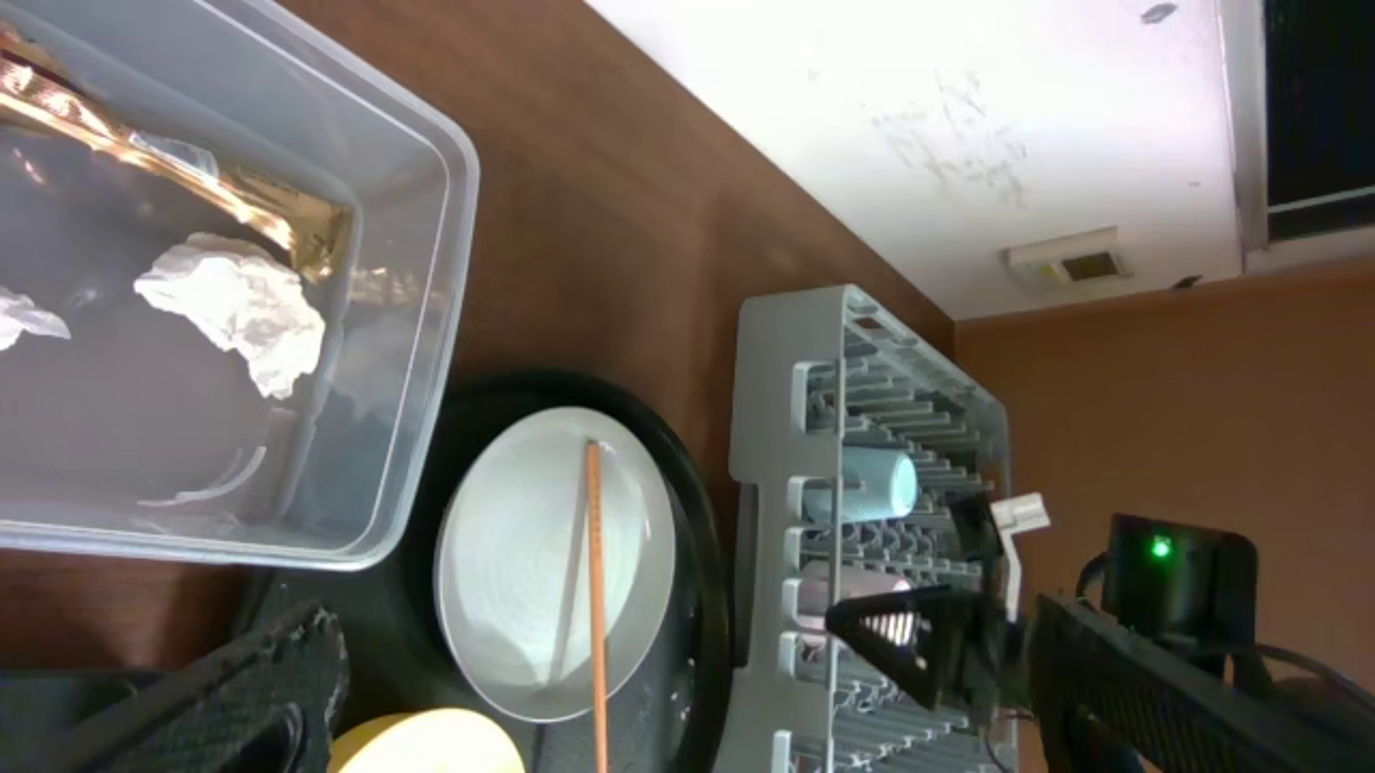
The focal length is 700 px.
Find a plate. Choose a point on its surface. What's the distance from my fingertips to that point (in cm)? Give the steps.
Where the fingertips would meet: at (681, 635), depth: about 9.5 cm
Plate: at (512, 533), depth: about 42.0 cm
Ahead = object depth - fingertip depth = 42.0 - 9.5 = 32.5 cm
Right of the fingertips: about -10.5 cm
Down from the fingertips: about 5.4 cm
Straight-line distance = sqrt(ahead^2 + right^2 + down^2) = sqrt(32.5^2 + (-10.5)^2 + 5.4^2) = 34.6 cm
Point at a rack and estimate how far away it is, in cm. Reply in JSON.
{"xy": [804, 383], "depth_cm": 58.4}
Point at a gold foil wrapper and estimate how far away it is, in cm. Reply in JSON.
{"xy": [304, 222], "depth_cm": 31.5}
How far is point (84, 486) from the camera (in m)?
0.266
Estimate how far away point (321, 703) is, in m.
0.090
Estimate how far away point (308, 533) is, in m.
0.283
